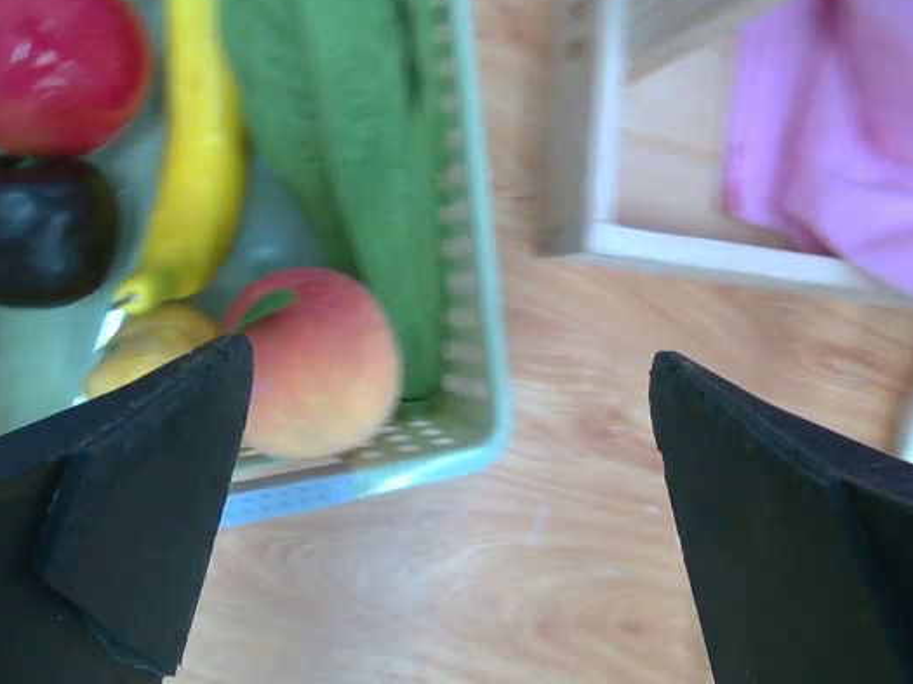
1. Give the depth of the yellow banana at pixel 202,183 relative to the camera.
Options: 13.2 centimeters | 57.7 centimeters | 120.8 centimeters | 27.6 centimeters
27.6 centimeters
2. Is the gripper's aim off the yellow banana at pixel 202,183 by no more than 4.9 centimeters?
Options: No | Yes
No
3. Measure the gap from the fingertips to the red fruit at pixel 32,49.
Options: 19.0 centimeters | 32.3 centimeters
19.0 centimeters
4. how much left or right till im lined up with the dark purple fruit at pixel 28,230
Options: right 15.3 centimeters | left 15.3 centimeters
left 15.3 centimeters
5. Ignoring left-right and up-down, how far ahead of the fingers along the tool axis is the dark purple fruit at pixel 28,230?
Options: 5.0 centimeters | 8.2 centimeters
8.2 centimeters
